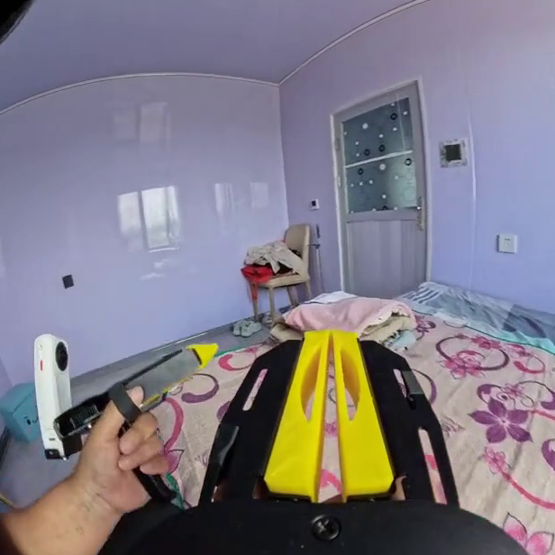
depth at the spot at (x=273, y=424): 0.07 m
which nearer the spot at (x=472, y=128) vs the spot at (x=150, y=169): the spot at (x=472, y=128)
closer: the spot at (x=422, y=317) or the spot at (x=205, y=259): the spot at (x=422, y=317)
